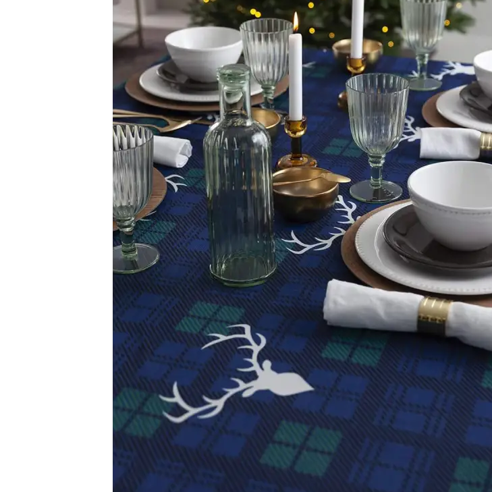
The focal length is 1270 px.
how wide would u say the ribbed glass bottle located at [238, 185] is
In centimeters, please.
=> Roughly 8.0 centimeters
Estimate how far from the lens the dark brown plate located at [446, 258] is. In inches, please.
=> Roughly 63.1 inches
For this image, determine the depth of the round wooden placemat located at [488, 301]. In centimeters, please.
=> Roughly 154.5 centimeters
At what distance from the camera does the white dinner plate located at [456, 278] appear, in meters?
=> Roughly 1.577 meters
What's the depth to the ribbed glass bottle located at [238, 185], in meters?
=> Roughly 1.613 meters
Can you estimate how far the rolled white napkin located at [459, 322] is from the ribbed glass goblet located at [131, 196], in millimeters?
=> Roughly 451 millimeters
